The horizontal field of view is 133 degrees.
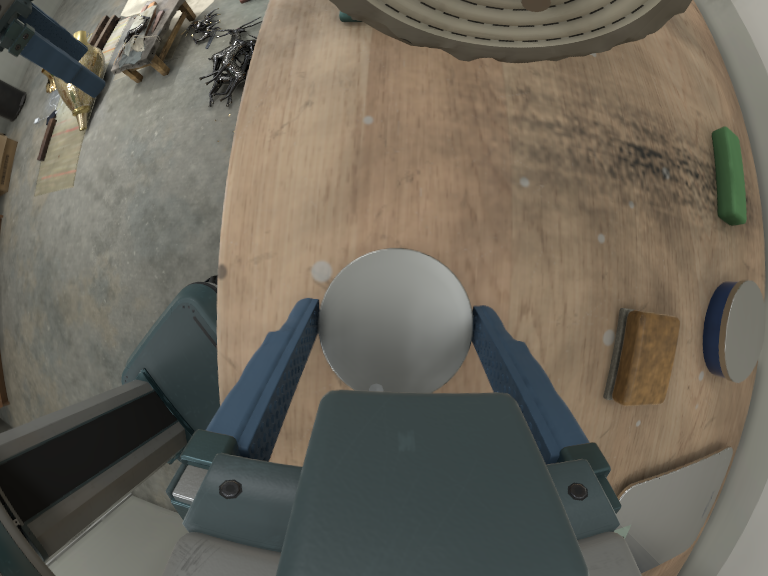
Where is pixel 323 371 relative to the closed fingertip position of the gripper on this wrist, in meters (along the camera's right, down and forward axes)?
(-0.048, 0.043, 0.056)

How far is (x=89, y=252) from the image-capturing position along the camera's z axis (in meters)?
1.10

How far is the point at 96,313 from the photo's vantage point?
3.636 ft

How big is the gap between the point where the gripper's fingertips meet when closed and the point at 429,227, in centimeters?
8.2

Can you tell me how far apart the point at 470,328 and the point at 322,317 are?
0.234ft

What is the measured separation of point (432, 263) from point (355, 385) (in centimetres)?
6.9

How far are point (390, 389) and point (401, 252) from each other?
6.6 cm

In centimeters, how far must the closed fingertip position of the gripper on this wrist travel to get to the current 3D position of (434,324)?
2.2

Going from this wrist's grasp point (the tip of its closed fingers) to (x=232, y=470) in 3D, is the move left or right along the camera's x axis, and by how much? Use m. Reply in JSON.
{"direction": "left", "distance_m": 0.036}

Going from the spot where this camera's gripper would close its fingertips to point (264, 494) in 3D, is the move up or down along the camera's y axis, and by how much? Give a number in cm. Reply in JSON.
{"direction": "down", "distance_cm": 2.3}

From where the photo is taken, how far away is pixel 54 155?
3.588 feet

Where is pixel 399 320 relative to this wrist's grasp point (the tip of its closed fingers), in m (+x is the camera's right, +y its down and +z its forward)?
(0.001, 0.000, -0.013)

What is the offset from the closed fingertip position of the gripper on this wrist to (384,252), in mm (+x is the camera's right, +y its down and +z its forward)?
(-6, -32, -13)

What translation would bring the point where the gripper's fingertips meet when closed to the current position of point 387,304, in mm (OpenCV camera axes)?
(-4, -7, -13)

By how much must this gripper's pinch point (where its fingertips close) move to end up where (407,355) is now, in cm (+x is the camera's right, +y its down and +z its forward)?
(0.5, 1.7, -1.2)

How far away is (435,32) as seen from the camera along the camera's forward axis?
0.11 meters

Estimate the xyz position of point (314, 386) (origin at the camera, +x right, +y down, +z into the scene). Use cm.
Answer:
(-4.9, 7.0, 22.4)

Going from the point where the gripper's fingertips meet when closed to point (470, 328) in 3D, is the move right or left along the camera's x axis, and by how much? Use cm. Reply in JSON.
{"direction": "right", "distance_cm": 3.6}

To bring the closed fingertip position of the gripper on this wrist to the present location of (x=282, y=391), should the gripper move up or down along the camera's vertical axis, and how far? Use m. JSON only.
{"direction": "down", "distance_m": 0.019}

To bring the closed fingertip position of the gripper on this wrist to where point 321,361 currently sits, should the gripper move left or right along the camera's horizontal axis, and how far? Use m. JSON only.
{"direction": "left", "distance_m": 0.049}
